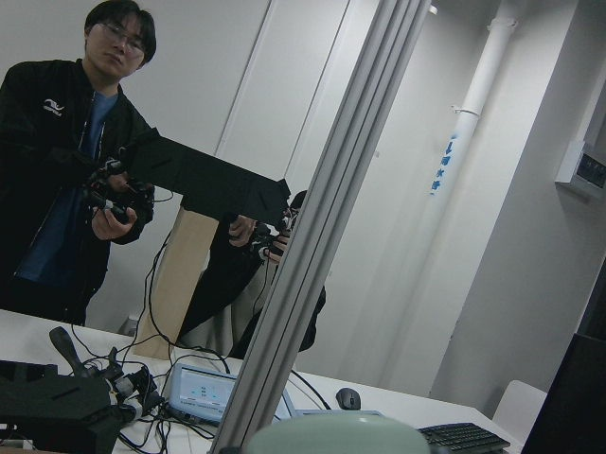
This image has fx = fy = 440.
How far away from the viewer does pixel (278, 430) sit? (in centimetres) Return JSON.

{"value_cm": 17.7}

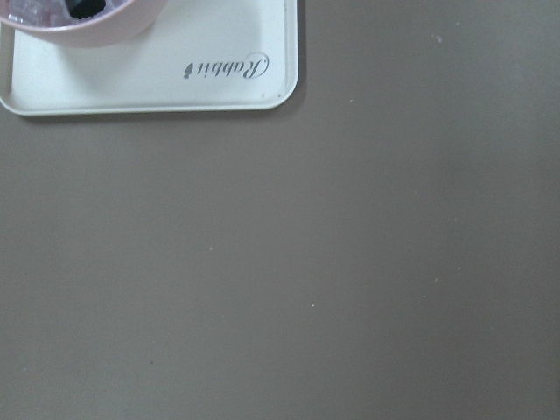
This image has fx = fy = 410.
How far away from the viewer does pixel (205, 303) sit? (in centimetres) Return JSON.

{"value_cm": 39.7}

